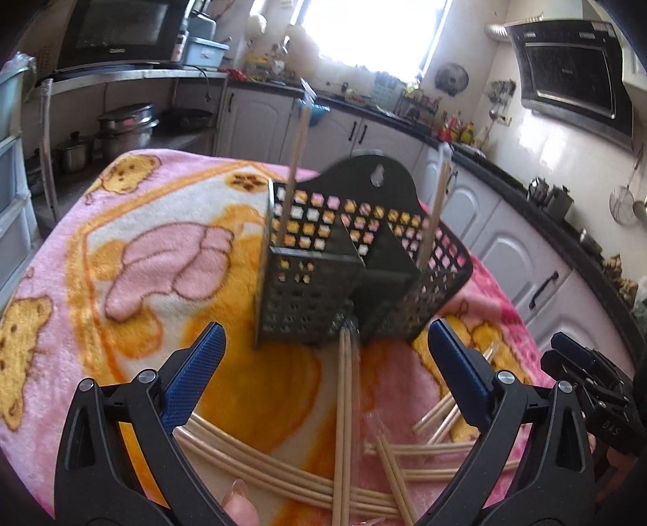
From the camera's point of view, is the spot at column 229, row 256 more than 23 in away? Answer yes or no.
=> no
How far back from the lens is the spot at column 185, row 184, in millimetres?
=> 379 mm
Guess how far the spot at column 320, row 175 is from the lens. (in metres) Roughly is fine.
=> 0.19 m
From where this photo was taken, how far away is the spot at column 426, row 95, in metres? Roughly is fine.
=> 1.54 m
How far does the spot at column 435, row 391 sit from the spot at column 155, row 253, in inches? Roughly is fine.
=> 13 in
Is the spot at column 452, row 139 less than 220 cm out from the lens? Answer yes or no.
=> yes
